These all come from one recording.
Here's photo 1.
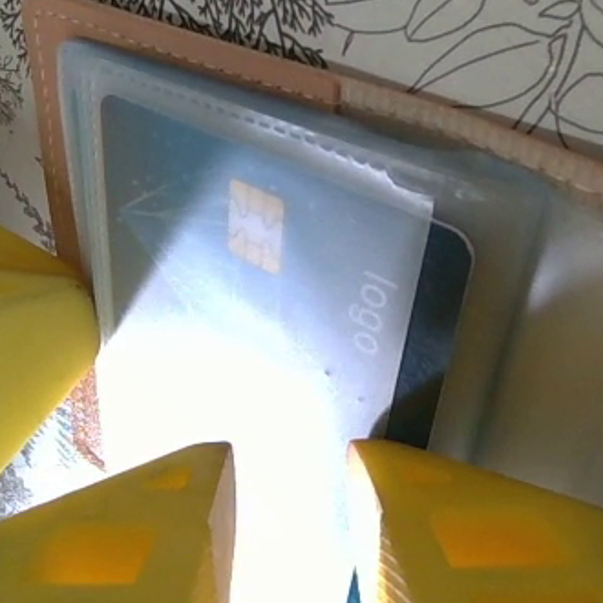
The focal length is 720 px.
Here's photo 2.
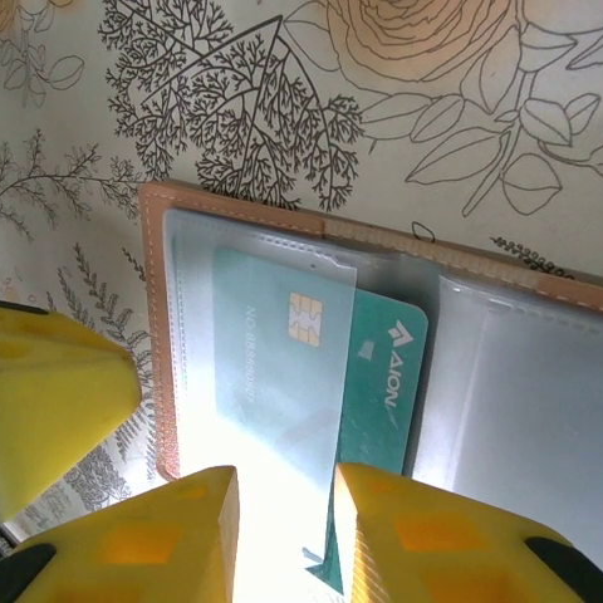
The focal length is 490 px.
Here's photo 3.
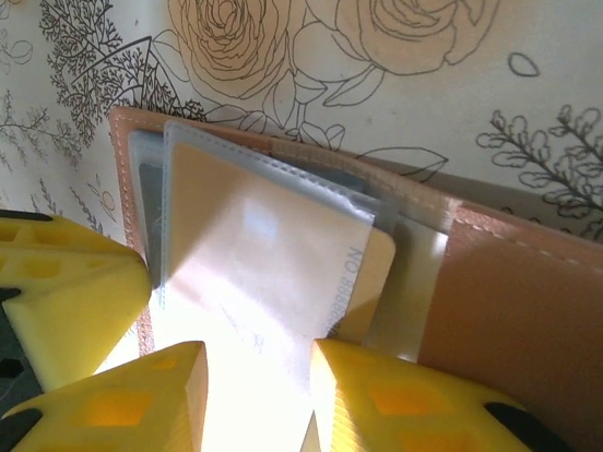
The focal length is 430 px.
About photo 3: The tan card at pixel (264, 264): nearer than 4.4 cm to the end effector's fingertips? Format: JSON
{"result": true}

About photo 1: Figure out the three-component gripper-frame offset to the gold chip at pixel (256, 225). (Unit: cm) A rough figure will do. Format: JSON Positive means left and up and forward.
{"left_cm": 1, "up_cm": 3, "forward_cm": 1}

